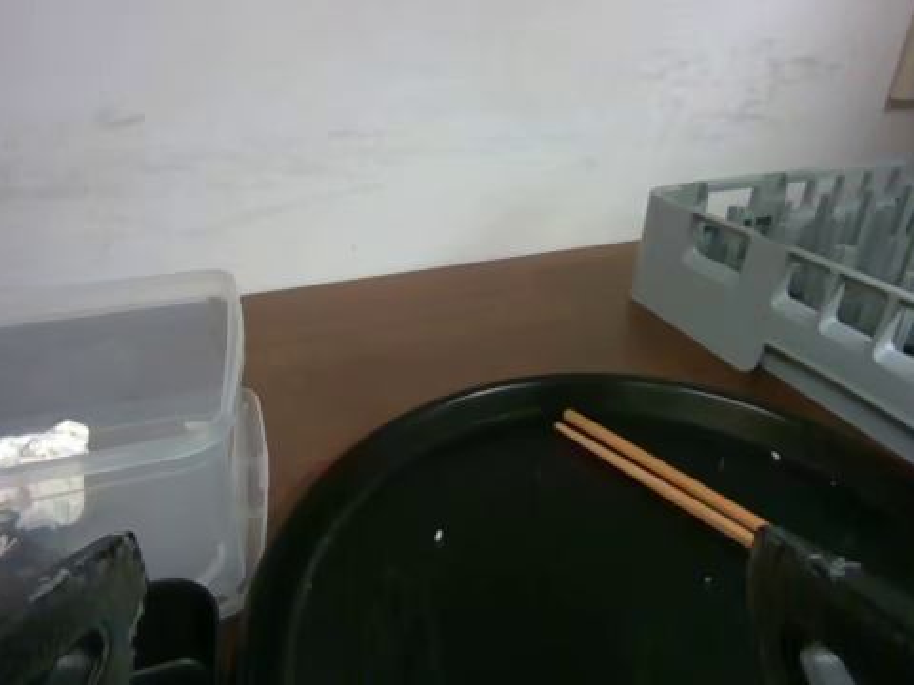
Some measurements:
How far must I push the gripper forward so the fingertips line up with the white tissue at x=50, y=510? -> 108 millimeters
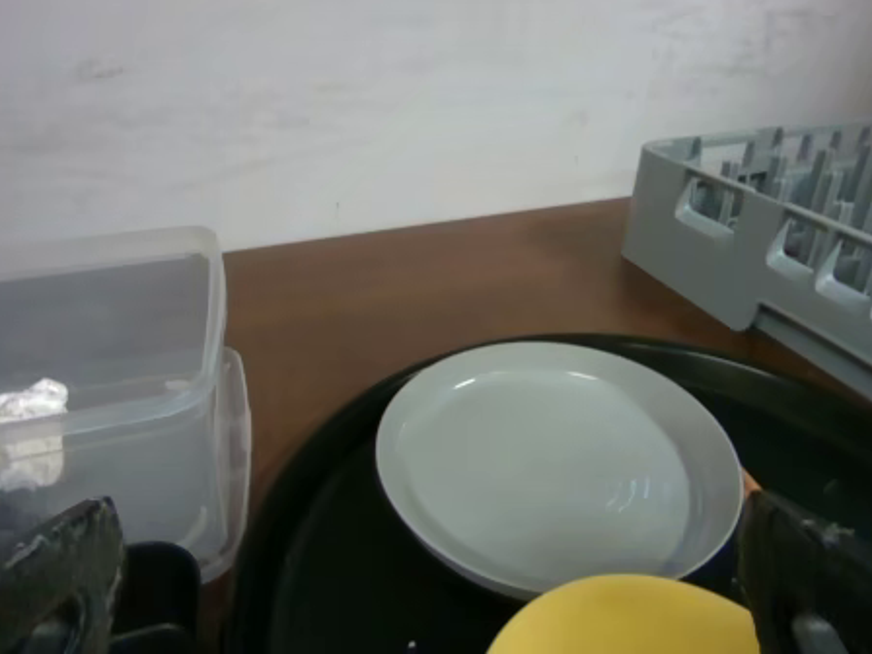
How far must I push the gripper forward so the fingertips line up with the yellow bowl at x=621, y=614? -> 85 millimeters
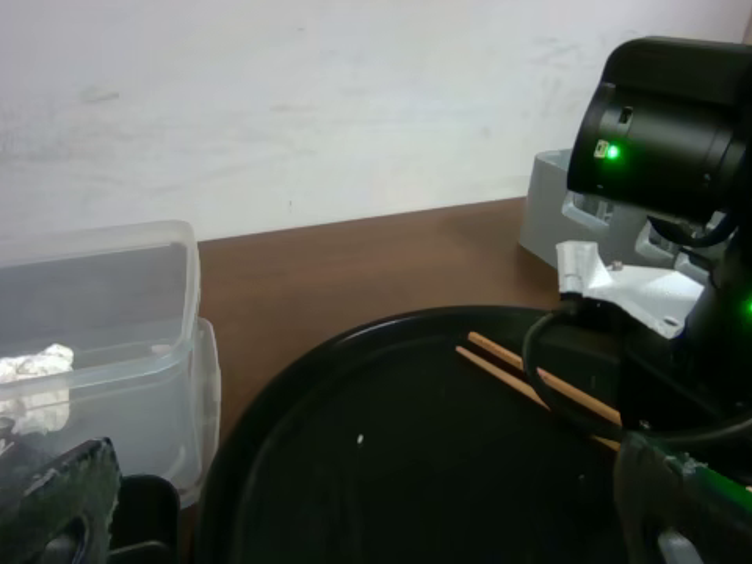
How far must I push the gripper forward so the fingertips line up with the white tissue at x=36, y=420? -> 108 millimeters
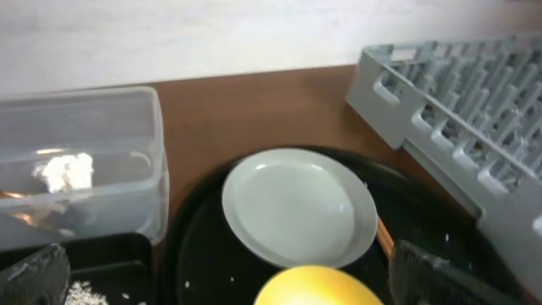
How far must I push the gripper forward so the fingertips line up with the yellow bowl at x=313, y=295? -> 142 millimeters
